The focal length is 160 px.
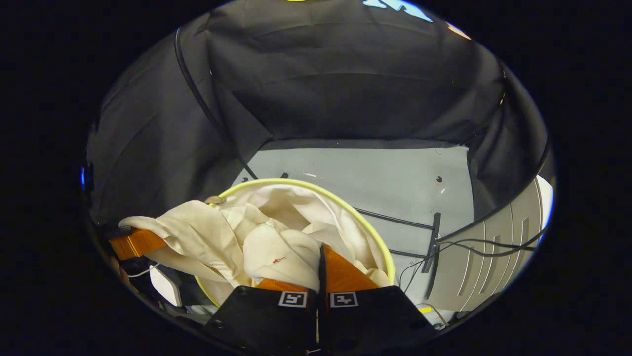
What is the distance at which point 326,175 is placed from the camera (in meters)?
0.811

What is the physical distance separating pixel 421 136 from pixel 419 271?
85.3cm

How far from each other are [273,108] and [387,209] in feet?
2.732

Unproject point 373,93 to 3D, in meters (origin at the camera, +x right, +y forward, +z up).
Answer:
(0.271, 0.620, 0.487)

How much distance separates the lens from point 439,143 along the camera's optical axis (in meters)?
0.797

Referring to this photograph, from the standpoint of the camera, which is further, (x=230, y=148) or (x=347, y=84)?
(x=230, y=148)

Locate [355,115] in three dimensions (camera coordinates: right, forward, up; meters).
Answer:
(0.202, 0.756, 0.400)

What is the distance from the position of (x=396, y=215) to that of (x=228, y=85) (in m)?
1.151

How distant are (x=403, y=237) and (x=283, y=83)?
985 millimetres

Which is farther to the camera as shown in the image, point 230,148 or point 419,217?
point 230,148

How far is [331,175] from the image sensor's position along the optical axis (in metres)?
0.806

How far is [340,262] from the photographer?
0.359ft

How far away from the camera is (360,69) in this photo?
520mm

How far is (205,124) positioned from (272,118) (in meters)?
0.395

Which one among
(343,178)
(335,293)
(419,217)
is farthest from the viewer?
(343,178)

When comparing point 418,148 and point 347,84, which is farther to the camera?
point 418,148

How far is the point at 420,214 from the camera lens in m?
0.603

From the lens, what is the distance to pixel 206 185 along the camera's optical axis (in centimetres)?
73.2

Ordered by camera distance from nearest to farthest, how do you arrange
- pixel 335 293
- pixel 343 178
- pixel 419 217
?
pixel 335 293 → pixel 419 217 → pixel 343 178

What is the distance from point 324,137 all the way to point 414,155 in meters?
0.563

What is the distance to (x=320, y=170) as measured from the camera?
0.839m

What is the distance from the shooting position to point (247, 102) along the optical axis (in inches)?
29.04

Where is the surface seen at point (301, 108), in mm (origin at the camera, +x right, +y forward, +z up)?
(-82, 757, 446)
